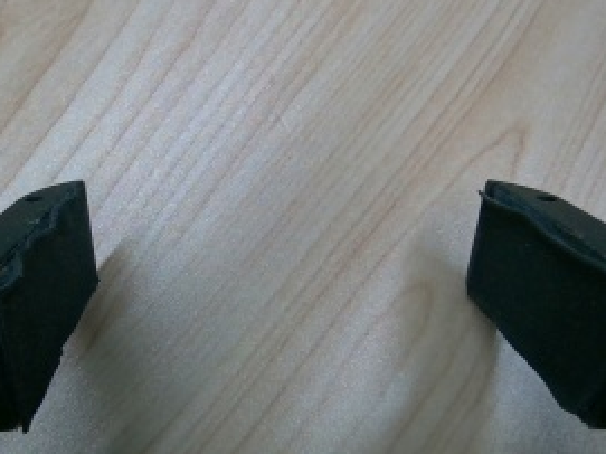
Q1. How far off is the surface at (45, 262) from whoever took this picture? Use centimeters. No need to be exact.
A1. Roughly 7 cm from the viewpoint.

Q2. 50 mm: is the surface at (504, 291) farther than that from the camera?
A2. Yes

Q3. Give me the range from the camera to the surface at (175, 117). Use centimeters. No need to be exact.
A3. It's roughly 12 cm from the lens.

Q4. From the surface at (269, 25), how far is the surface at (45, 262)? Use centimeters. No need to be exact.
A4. Approximately 9 cm.

